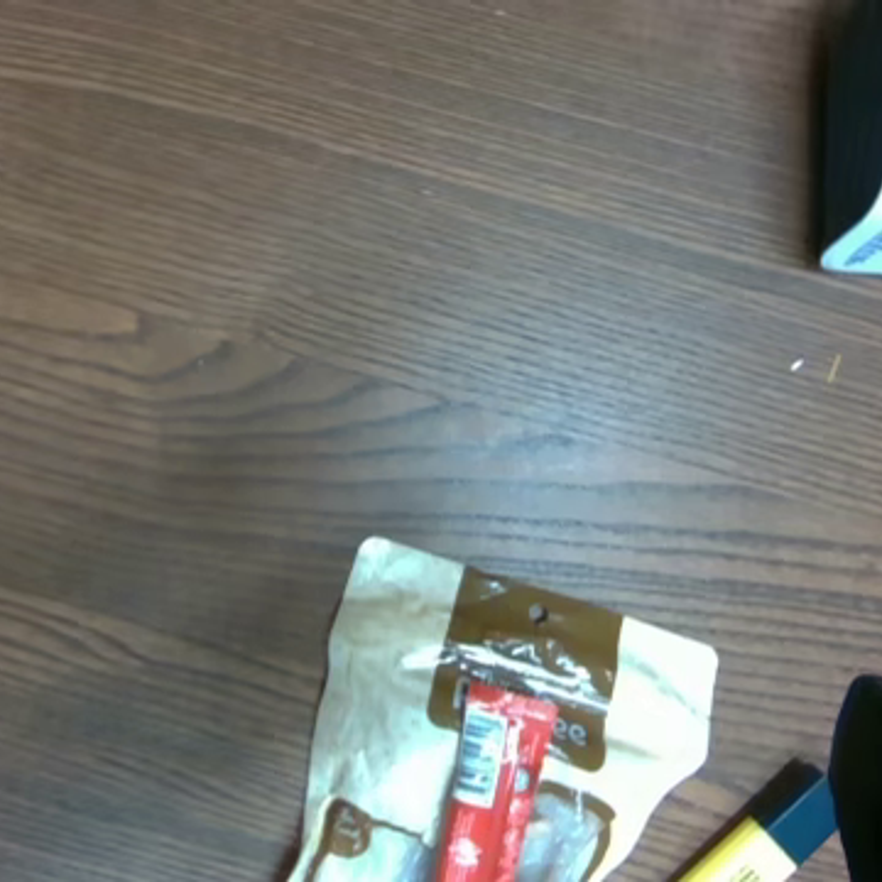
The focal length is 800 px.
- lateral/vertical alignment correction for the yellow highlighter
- right 151 mm / down 206 mm
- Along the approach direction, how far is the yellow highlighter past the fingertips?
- 142 mm
